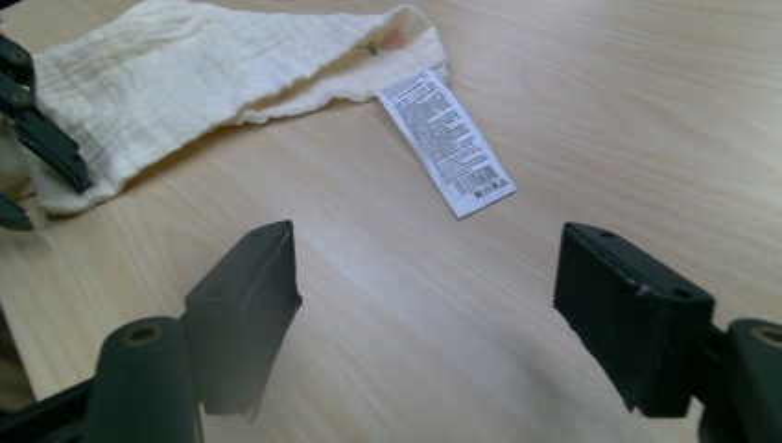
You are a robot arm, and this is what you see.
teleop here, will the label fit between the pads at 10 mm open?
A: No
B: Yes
A: No
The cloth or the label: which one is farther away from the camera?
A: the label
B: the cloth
B: the cloth
